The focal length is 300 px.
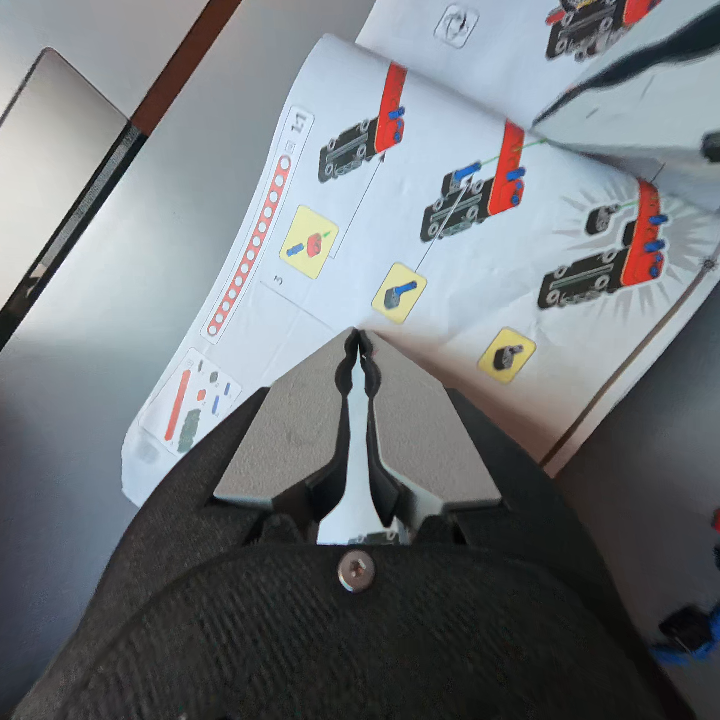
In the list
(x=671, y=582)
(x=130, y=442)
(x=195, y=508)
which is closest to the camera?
(x=195, y=508)

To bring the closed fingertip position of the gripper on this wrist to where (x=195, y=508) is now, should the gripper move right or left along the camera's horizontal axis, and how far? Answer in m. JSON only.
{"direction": "left", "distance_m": 0.034}

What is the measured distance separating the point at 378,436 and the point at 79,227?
0.838ft

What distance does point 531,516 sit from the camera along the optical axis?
0.201 feet

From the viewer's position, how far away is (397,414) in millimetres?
86

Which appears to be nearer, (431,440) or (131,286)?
(431,440)

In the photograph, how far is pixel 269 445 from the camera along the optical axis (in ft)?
0.251

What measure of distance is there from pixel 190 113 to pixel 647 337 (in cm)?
26.3

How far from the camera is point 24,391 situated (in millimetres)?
210

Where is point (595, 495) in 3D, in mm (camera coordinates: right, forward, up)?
(107, 137, -61)

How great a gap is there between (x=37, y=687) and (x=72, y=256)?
0.246m

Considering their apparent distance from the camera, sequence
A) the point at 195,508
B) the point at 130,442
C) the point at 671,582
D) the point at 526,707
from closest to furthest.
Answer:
the point at 526,707, the point at 195,508, the point at 671,582, the point at 130,442

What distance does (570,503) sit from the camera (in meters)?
0.140

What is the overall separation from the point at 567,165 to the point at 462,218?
0.137 ft

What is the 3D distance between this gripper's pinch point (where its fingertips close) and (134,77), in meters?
0.222

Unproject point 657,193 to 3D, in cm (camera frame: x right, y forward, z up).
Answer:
(10.6, 10.8, 5.9)

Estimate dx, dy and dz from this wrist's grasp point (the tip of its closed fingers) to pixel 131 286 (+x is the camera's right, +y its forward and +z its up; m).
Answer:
(-0.145, 0.040, 0.032)

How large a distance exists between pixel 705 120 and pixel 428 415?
112mm

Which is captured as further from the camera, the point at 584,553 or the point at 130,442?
the point at 130,442

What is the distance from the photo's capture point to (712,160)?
88 mm

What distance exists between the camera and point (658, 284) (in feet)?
0.357

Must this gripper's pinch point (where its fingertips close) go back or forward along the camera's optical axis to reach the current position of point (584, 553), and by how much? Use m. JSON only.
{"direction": "back", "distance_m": 0.096}

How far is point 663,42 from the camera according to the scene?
93 mm

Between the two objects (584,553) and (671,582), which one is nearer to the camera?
(584,553)

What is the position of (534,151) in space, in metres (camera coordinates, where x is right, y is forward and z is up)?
(0.070, 0.120, 0.083)

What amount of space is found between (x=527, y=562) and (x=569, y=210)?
12.3 centimetres

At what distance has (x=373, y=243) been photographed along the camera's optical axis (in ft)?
0.456
